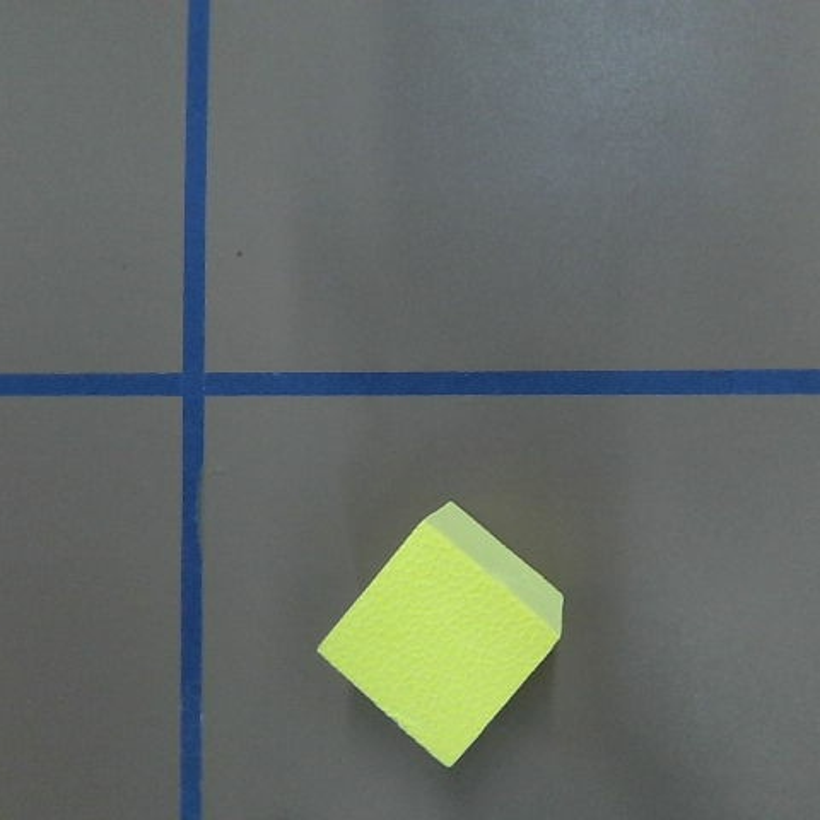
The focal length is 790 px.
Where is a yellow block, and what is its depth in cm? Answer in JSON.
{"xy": [455, 622], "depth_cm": 26.4}
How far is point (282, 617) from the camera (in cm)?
33.6
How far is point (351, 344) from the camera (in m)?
0.334
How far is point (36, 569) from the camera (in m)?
0.351
